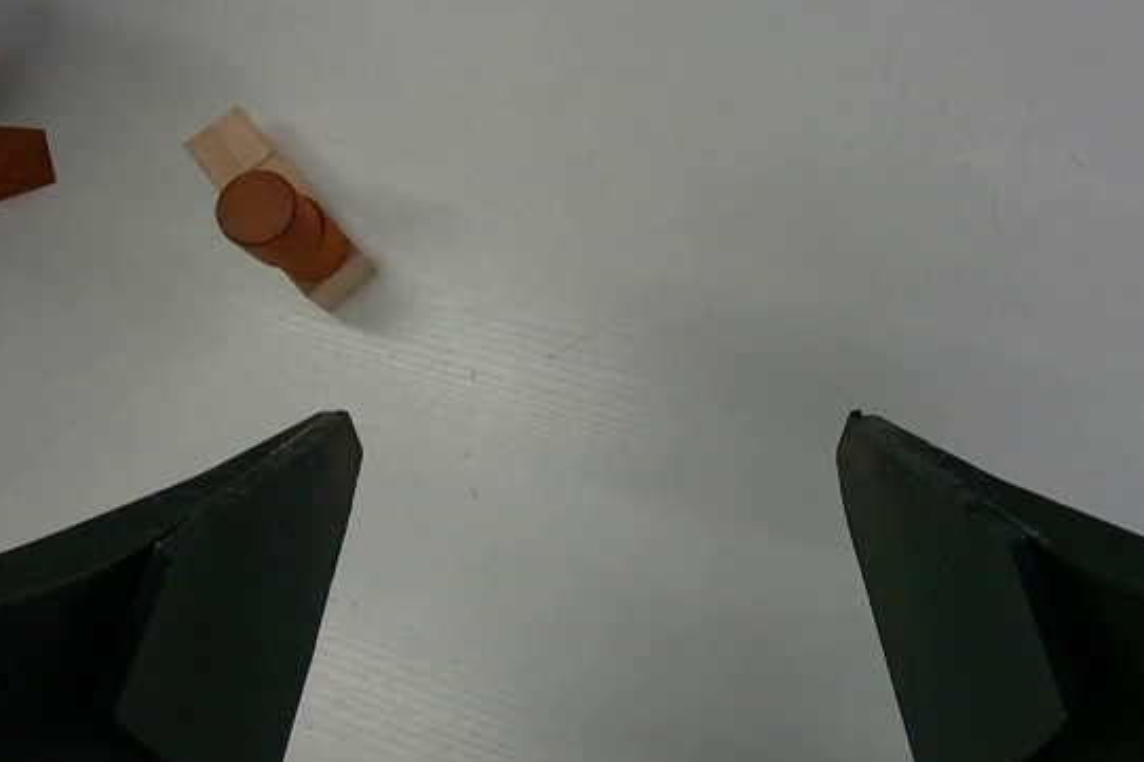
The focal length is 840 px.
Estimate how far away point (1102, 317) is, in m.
0.374
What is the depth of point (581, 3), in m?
0.408
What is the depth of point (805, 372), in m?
0.369
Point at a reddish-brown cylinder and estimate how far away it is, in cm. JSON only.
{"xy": [273, 222], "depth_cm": 29.2}
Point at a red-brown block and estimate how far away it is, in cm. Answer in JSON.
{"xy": [5, 161], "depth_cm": 37.7}
